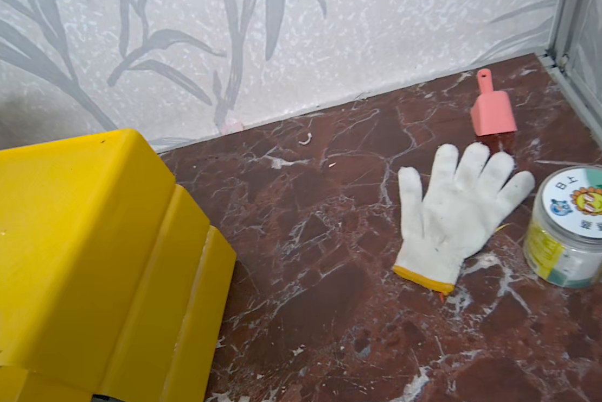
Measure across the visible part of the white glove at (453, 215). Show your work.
Real span ≈ 14.5 cm
Opposite edges: (399, 171), (486, 241)
Span in the image = √((486 - 399)² + (241 - 171)²) = 112 px
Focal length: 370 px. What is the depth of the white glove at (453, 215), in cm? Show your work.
Depth = focal length × real span / span in the image = 370 × 14.5 / 112 = 47.9 cm
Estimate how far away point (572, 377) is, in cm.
33.9
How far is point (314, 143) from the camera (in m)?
0.604
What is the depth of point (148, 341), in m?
0.329
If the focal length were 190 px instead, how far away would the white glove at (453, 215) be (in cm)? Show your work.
Depth = focal length × real span / span in the image = 190 × 14.5 / 112 = 24.6 cm
